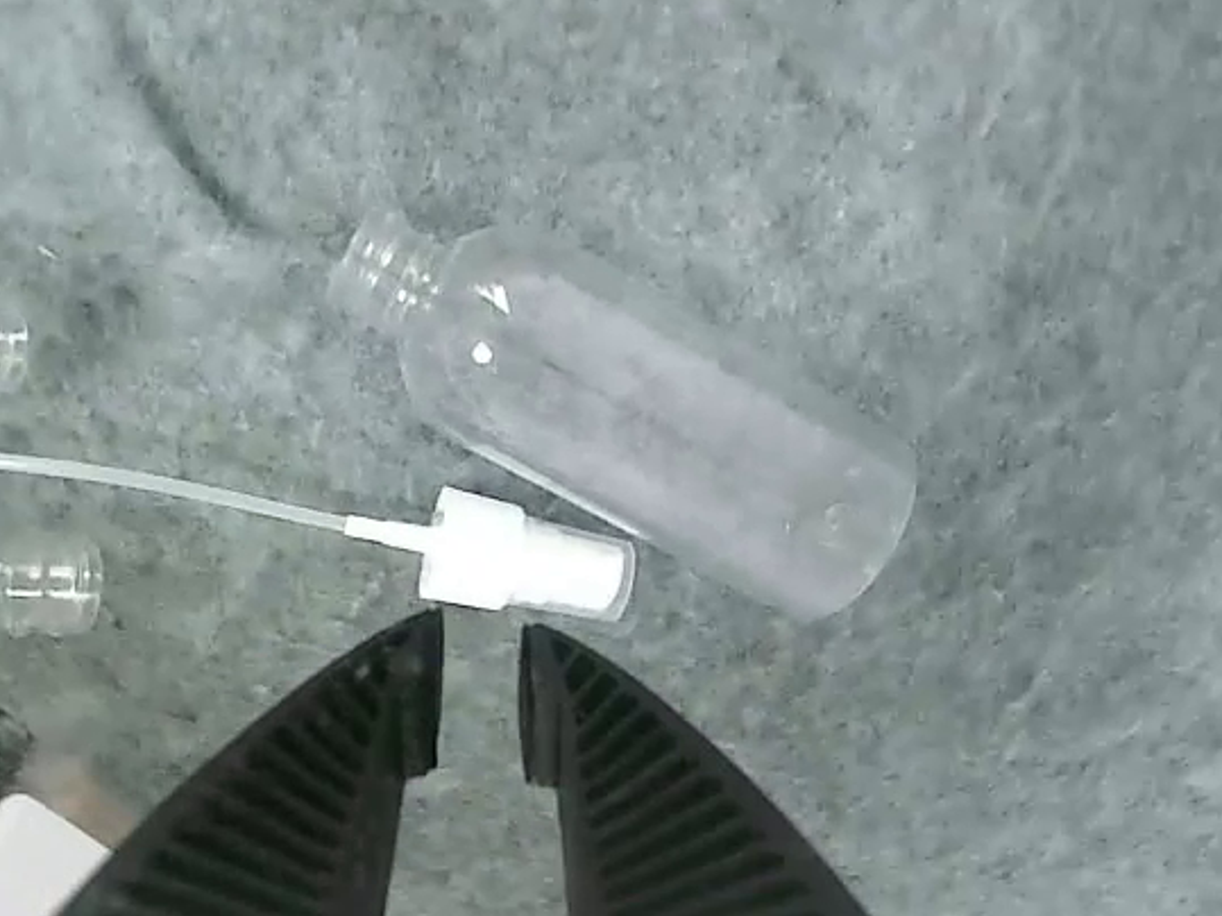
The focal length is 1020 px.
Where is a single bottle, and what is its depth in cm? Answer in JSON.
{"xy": [649, 427], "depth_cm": 21.8}
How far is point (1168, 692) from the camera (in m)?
0.253
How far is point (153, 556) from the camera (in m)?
0.215
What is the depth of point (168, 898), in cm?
8.7
